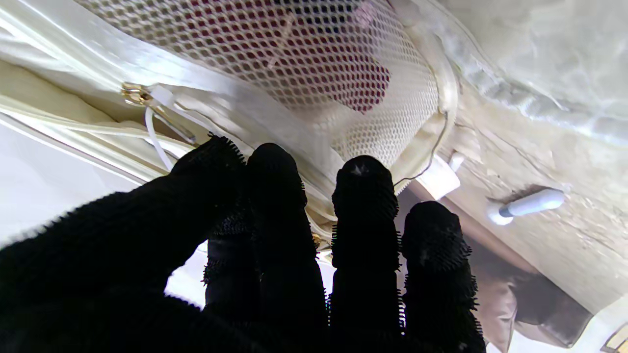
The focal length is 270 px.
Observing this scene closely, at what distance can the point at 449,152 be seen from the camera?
10.54 inches

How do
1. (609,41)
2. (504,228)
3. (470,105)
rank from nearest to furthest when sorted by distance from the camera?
(609,41), (470,105), (504,228)

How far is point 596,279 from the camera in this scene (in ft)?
1.031

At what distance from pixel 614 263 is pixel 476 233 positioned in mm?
297

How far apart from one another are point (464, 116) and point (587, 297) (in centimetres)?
50.3

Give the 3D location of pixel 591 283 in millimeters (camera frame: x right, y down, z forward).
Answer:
(374, 129, 345)

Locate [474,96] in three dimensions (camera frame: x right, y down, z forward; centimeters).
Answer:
(9.8, -5.2, 15.6)

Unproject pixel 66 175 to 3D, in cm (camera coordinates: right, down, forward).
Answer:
(-42.3, -1.8, 46.8)

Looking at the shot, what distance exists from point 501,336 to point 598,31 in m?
0.645

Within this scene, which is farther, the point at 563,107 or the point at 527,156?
the point at 527,156

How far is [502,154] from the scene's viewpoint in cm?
19.2

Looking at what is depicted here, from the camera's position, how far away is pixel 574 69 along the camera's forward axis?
96mm

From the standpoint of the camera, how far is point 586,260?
27.9cm

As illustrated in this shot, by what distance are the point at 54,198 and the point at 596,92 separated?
0.667m

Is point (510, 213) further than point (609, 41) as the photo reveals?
Yes

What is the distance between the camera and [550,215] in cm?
24.4

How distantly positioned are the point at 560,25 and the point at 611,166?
0.090 m

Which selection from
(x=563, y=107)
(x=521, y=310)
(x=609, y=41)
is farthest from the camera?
(x=521, y=310)

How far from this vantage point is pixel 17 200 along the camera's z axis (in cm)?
46.1

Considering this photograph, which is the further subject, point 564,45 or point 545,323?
point 545,323

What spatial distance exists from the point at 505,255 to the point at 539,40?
1.863ft

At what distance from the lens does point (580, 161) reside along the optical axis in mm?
141

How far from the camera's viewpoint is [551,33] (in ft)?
0.297
